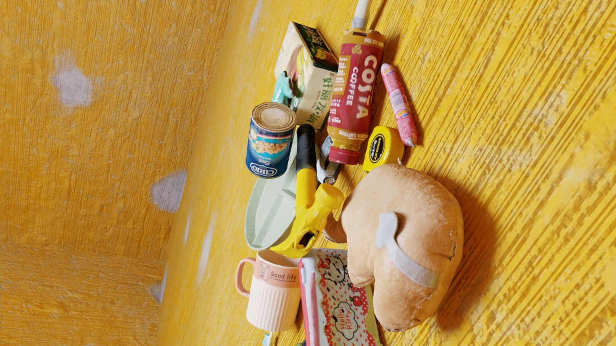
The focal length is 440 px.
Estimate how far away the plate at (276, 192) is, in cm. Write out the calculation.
Opposite edges: (294, 134), (253, 249)
True size: about 22.0 cm
Size in the image = sqrt((294 - 253)^2 + (249 - 134)^2) = 122 px
Depth = focal length * true size / size in the image = 440 * 22.0 / 122 = 79.3 cm
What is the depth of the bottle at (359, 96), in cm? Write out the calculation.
Opposite edges: (365, 30), (342, 163)
True size: about 18.1 cm
Size in the image = sqrt((365 - 342)^2 + (163 - 30)^2) = 135 px
Depth = focal length * true size / size in the image = 440 * 18.1 / 135 = 59.0 cm
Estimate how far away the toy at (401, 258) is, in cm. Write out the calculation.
Opposite edges: (362, 178), (443, 298)
True size: about 14.8 cm
Size in the image = sqrt((443 - 362)^2 + (298 - 178)^2) = 145 px
Depth = focal length * true size / size in the image = 440 * 14.8 / 145 = 44.9 cm
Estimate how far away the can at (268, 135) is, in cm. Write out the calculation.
Opposite edges: (276, 102), (264, 178)
True size: about 12.7 cm
Size in the image = sqrt((276 - 264)^2 + (178 - 102)^2) = 77 px
Depth = focal length * true size / size in the image = 440 * 12.7 / 77 = 72.6 cm
